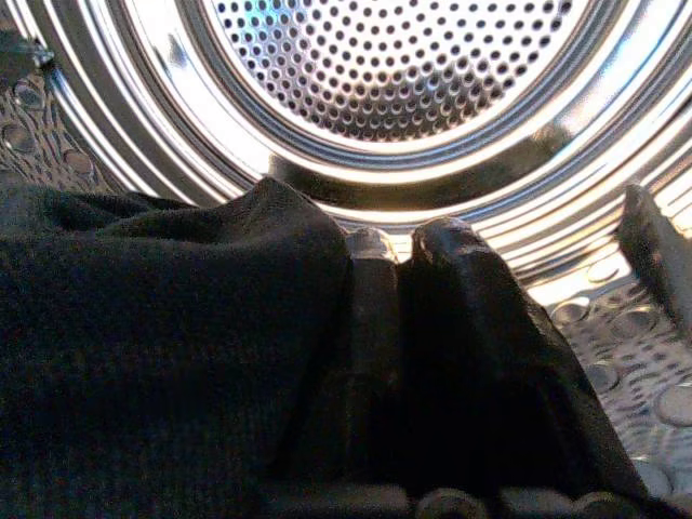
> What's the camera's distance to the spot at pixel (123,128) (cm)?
~39 centimeters.
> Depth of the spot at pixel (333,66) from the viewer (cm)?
~39 centimeters.
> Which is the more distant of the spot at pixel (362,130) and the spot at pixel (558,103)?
The spot at pixel (362,130).
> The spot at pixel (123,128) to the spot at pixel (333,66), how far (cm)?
~19 centimeters.
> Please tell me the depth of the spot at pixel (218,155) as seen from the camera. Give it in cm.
~41 centimeters.
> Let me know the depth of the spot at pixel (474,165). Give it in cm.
~39 centimeters.
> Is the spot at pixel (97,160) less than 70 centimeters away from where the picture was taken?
Yes.
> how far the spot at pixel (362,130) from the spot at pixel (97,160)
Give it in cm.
~24 centimeters.
